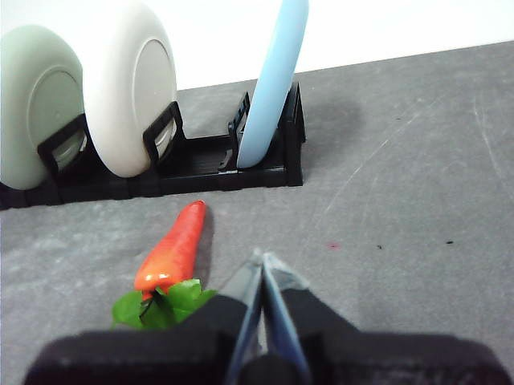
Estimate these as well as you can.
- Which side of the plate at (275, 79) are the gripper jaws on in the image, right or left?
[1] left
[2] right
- 1
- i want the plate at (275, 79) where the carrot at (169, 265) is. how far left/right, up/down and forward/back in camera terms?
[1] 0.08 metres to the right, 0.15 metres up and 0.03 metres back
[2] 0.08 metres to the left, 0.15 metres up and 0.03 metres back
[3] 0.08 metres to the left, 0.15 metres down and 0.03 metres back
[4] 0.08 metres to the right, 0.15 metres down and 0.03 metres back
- 3
